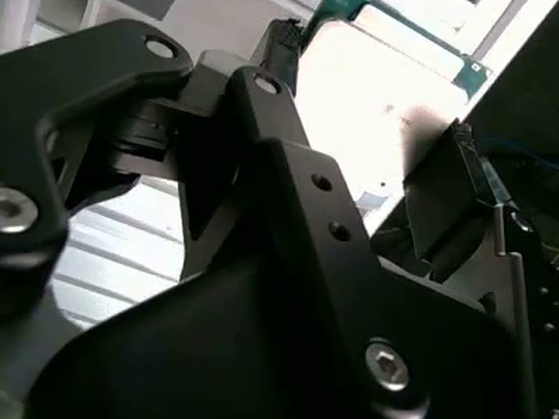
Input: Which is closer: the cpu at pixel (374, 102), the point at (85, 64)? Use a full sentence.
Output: Of the cpu at pixel (374, 102) and the point at (85, 64), the camera is closer to the point at (85, 64).
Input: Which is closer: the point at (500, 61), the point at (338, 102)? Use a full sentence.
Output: Of the point at (500, 61) and the point at (338, 102), the camera is closer to the point at (338, 102).
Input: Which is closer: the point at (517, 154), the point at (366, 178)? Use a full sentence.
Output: Of the point at (517, 154) and the point at (366, 178), the camera is closer to the point at (366, 178).
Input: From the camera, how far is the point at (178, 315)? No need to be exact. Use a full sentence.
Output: Measured from the camera, the point at (178, 315) is 3 inches away.
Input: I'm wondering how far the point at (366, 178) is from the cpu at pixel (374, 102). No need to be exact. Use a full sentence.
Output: The segment joining the cpu at pixel (374, 102) and the point at (366, 178) has a length of 1 inch.
